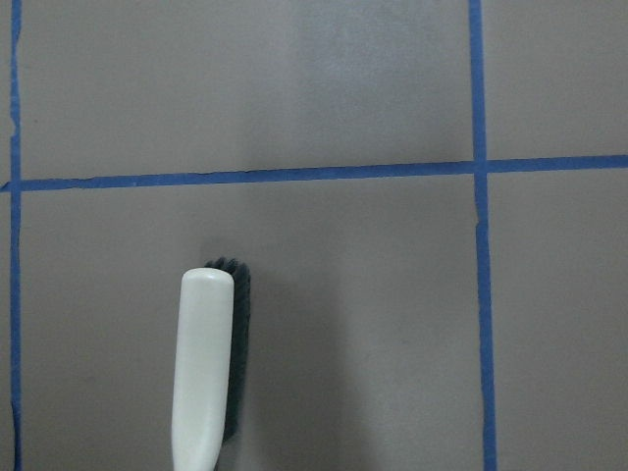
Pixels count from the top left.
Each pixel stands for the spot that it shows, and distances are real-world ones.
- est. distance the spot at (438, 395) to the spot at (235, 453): 17 centimeters
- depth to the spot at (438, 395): 36 centimeters
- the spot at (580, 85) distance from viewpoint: 35 centimeters
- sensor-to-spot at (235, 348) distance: 38 centimeters
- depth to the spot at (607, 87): 35 centimeters
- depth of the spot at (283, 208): 38 centimeters
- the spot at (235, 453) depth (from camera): 38 centimeters
